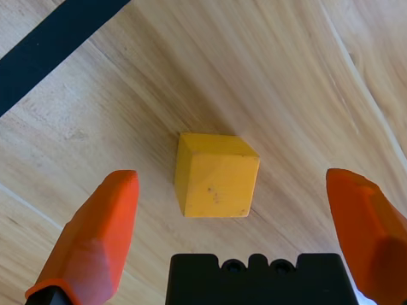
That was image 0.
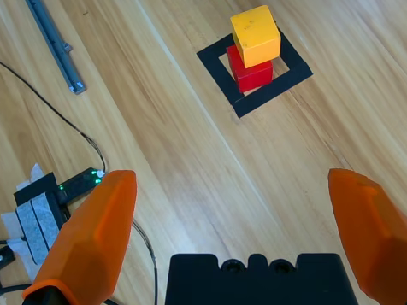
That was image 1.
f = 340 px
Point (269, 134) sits 39 centimetres from the camera.
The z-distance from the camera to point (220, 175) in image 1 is 38 centimetres.
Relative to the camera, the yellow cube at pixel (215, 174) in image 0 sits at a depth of 19 centimetres.
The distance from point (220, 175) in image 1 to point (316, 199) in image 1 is 11 centimetres.
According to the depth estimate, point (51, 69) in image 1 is 45 centimetres from the camera.
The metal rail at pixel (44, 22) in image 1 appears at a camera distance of 45 centimetres.
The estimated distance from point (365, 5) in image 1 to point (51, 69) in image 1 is 41 centimetres.
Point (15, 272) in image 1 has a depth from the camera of 40 centimetres.
